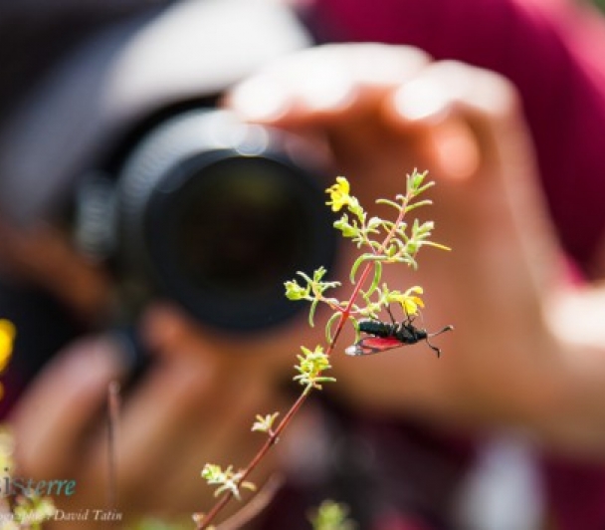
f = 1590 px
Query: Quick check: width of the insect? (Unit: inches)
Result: 0.3 in
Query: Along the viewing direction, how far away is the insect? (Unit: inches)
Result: 11.3 in
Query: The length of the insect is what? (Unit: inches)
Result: 0.8 in
